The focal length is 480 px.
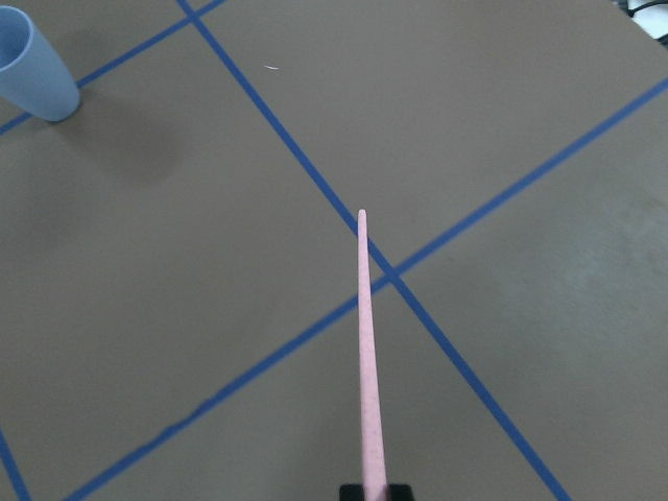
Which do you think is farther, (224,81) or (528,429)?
(224,81)

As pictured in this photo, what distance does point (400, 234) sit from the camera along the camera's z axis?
0.484 metres

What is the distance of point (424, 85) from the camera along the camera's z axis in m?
0.532

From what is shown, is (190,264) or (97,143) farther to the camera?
(97,143)

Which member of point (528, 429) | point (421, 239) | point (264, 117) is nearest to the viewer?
point (528, 429)

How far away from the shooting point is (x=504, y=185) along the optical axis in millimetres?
492

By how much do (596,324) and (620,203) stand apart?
0.412ft

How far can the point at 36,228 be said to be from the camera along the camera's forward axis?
512 millimetres

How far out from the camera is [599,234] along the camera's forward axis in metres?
0.468

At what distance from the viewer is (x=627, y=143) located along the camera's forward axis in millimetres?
494

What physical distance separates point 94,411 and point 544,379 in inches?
16.38

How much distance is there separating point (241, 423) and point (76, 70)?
0.448 metres

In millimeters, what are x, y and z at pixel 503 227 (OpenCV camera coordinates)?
(167, -22, 478)

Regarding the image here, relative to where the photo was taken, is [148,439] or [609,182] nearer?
[148,439]

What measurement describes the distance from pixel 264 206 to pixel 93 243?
0.183 meters

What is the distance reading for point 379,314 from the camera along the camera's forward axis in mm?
462

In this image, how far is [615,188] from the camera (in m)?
0.480

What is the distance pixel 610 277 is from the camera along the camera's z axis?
1.494ft

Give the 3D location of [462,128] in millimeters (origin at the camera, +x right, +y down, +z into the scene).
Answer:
(136, -128, 514)

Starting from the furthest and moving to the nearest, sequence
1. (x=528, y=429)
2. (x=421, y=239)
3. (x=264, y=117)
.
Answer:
(x=264, y=117)
(x=421, y=239)
(x=528, y=429)

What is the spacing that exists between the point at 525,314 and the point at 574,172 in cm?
15.8

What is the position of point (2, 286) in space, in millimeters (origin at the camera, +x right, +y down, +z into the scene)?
(-342, 39, 495)

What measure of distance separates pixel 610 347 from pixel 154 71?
559 mm
